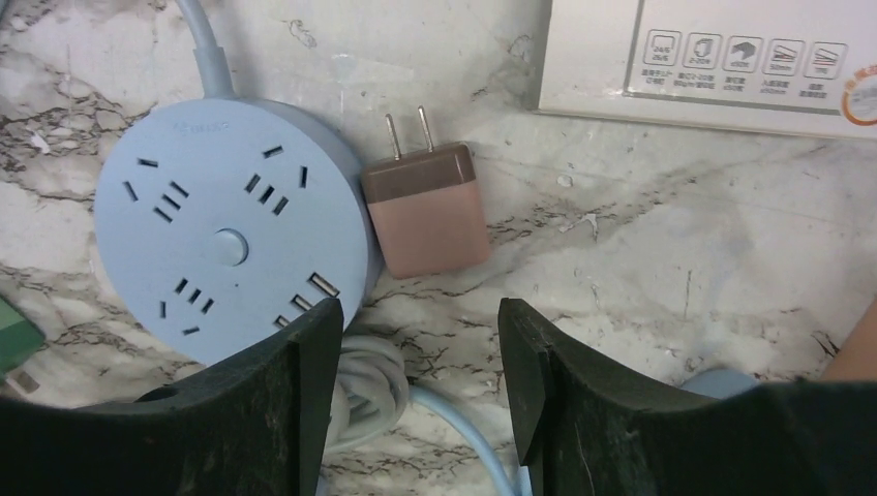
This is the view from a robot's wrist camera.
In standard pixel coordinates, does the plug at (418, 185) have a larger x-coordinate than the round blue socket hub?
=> yes
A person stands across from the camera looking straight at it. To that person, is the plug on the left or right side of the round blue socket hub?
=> left
